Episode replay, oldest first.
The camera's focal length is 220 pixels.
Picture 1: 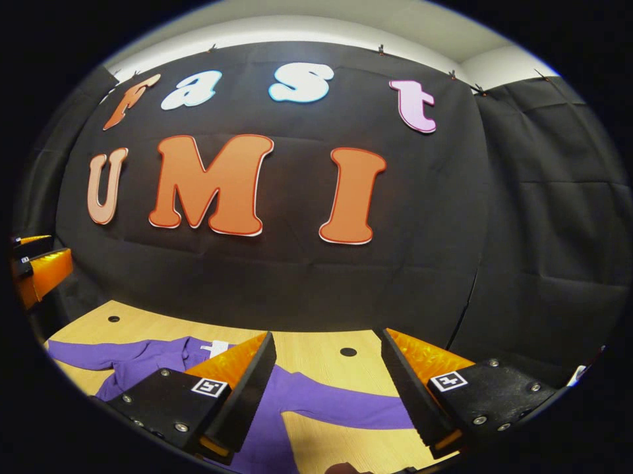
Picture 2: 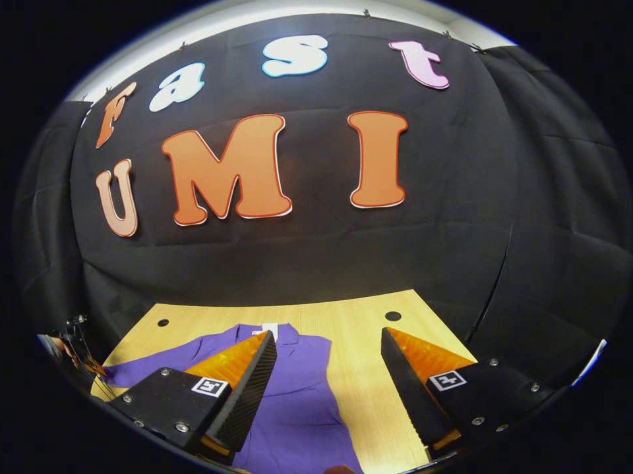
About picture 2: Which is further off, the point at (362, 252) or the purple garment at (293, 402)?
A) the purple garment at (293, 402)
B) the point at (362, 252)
B)

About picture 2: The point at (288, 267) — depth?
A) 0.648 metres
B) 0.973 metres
A)

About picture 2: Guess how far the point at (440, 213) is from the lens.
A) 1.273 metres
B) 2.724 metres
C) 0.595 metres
C)

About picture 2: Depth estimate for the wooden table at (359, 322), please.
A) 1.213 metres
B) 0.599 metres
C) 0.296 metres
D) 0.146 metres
B)

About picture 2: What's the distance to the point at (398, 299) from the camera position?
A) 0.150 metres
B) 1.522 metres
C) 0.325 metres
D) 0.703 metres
D)

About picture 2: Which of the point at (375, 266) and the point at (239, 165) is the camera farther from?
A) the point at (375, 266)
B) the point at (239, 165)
A)

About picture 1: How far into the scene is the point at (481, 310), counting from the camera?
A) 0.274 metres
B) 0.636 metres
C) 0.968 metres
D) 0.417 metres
B)

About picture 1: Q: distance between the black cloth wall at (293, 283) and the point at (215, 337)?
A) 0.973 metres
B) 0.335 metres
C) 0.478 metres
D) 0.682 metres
B)

